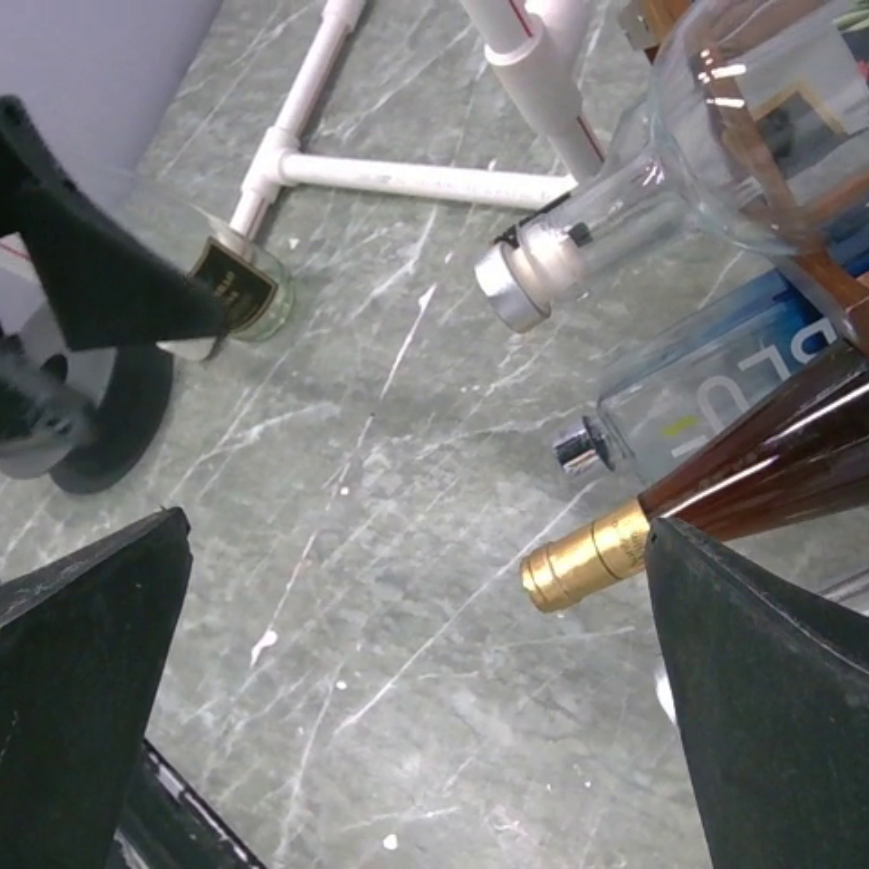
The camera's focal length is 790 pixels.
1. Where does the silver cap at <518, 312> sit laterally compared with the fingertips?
right: 3.2 centimetres
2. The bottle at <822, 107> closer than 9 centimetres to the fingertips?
nope
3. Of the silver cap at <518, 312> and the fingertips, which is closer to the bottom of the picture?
the fingertips
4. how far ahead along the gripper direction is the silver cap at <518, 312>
13.2 centimetres
